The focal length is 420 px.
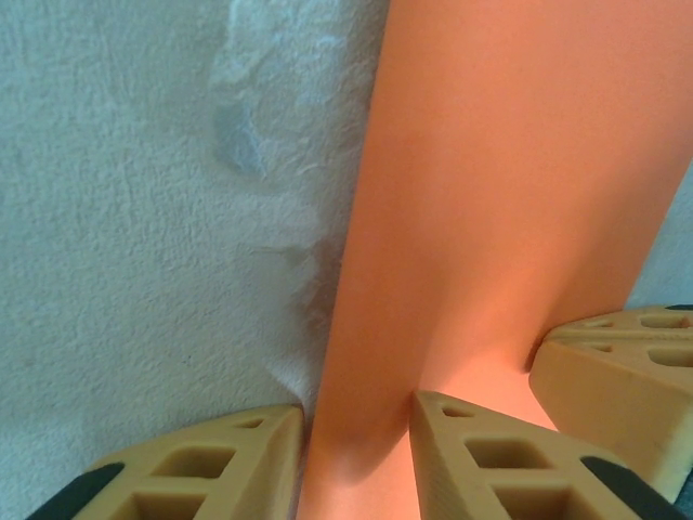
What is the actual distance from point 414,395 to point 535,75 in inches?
2.62

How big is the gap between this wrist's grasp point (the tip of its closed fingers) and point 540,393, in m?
0.05

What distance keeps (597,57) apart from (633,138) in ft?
0.08

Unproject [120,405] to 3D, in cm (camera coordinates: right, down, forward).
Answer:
(-4.0, 2.6, 7.5)

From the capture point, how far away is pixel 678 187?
0.10 meters

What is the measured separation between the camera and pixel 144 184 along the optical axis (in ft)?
0.20

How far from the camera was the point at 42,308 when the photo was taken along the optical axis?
0.06 metres

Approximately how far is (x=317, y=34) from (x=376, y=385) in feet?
0.21

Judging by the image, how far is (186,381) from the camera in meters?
0.08

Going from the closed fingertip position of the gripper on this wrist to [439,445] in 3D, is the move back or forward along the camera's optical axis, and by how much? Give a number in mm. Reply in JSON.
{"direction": "back", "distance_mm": 25}

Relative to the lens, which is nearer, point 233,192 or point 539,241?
point 233,192

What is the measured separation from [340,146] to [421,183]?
0.050ft

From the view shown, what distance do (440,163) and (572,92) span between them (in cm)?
3.1

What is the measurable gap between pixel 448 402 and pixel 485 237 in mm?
34

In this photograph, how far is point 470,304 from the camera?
0.09 meters

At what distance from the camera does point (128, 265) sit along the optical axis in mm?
65

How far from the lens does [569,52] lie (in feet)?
0.25

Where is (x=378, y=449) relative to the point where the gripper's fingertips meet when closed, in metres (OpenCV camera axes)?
(0.007, 0.009, 0.002)

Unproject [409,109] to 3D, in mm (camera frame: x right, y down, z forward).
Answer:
(11, -23, 67)

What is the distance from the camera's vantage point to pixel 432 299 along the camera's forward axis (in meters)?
0.09

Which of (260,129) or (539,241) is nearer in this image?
(260,129)

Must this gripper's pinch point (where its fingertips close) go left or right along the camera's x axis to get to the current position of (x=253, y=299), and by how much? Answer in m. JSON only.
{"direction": "left", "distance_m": 0.017}

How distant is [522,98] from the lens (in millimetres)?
75

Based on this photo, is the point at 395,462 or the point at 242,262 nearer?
the point at 242,262

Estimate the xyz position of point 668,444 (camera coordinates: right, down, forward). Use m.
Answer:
(0.061, 0.035, 0.078)
